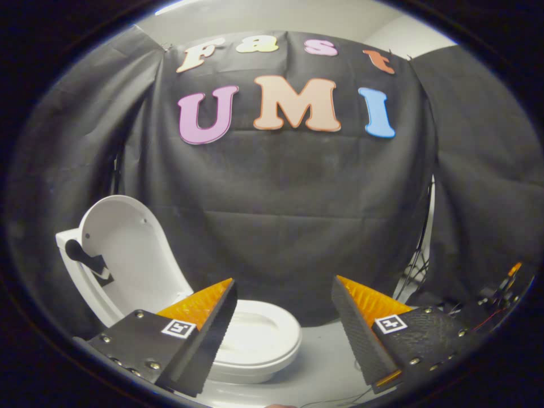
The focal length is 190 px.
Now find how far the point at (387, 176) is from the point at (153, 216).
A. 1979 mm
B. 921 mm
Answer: B. 921 mm
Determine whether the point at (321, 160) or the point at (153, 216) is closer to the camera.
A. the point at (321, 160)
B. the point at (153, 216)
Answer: B. the point at (153, 216)
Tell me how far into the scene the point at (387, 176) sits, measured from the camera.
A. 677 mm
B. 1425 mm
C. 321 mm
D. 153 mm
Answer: A. 677 mm
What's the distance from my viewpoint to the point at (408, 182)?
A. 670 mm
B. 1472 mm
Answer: A. 670 mm
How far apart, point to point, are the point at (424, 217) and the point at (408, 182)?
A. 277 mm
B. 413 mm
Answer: A. 277 mm
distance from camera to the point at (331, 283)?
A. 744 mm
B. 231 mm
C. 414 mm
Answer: A. 744 mm
